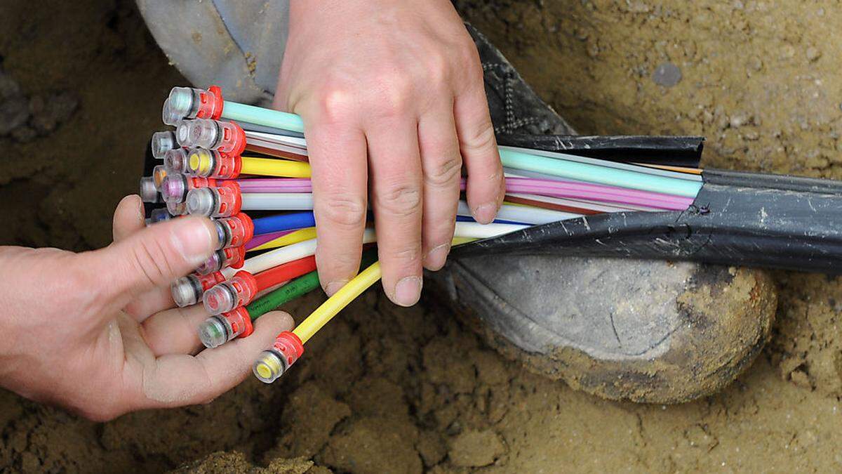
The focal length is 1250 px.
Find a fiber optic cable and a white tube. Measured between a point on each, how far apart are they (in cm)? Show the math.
Fiber optic cable: at (311, 327), depth ≈ 49.2 cm
White tube: at (368, 237), depth ≈ 52.2 cm
Offset across the image ≈ 4.1 cm
Depth offset = 52.2 − 49.2 = 3.0 cm
Straight-line distance = √(offset across the image² + depth offset²) = √(4.1² + 3.0²) = 5.1 cm
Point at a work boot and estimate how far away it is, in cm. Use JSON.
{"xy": [605, 297], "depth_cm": 56.5}
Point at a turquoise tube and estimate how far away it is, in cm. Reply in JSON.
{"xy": [505, 154], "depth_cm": 52.8}
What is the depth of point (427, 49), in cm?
49.4
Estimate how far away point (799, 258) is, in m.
0.535
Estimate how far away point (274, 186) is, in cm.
50.3
